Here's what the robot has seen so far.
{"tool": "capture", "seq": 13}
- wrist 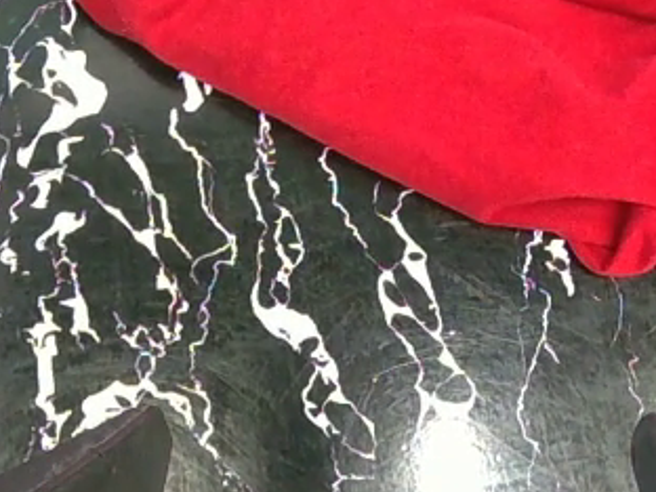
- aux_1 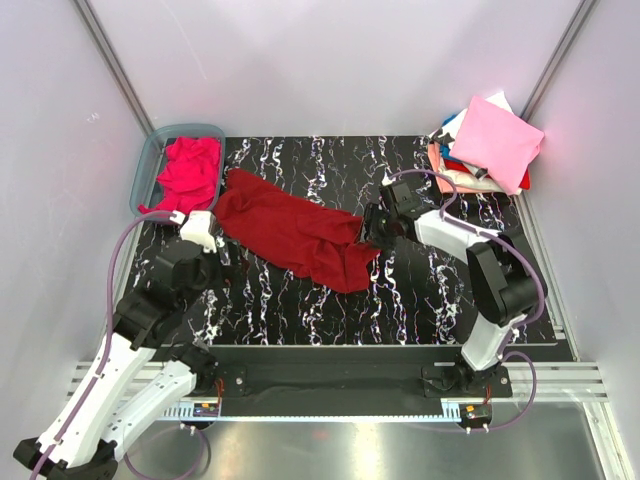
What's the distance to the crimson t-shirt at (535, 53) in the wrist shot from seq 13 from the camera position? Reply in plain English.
Somewhere near 356 millimetres.

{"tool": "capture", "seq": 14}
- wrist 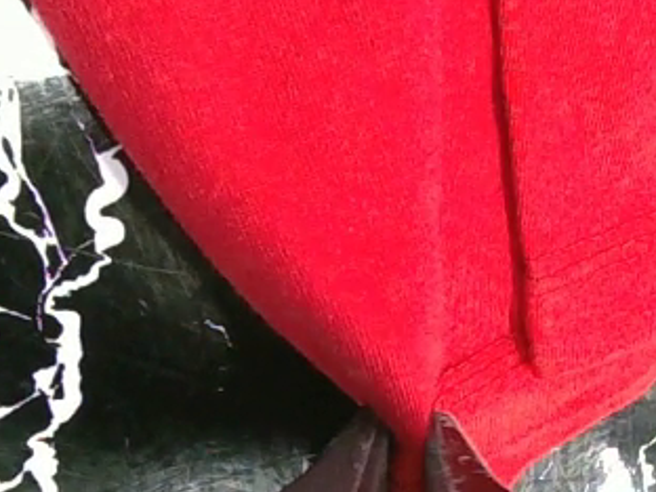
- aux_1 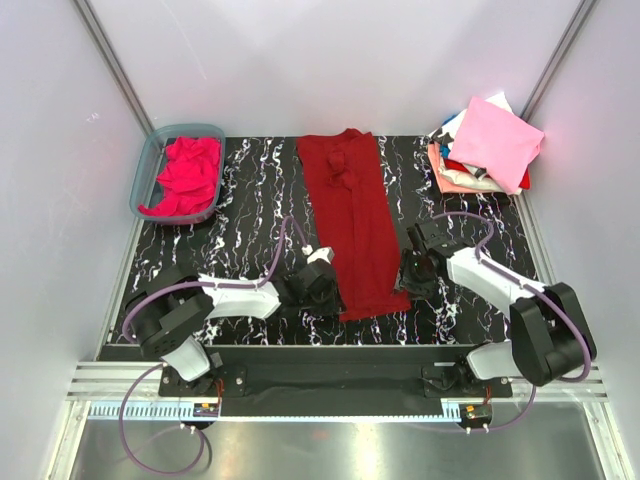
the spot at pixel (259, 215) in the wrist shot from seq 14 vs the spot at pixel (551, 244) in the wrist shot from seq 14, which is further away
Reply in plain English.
The spot at pixel (551, 244) in the wrist shot from seq 14, by depth.

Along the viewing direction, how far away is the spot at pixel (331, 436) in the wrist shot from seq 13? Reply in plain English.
Around 344 millimetres.

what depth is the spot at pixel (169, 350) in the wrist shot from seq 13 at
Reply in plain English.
It's about 349 millimetres away.

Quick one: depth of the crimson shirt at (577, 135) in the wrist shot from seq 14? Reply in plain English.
The crimson shirt at (577, 135) in the wrist shot from seq 14 sits about 138 millimetres away.

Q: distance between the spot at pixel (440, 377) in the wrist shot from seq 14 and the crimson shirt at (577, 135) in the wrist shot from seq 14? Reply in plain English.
approx 47 millimetres

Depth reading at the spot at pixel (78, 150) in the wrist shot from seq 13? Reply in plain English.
I'd estimate 369 millimetres.

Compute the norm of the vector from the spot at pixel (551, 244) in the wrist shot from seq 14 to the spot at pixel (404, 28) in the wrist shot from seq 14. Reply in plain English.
Estimated: 47 millimetres.

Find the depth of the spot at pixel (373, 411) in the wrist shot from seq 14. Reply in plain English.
The spot at pixel (373, 411) in the wrist shot from seq 14 sits about 135 millimetres away.

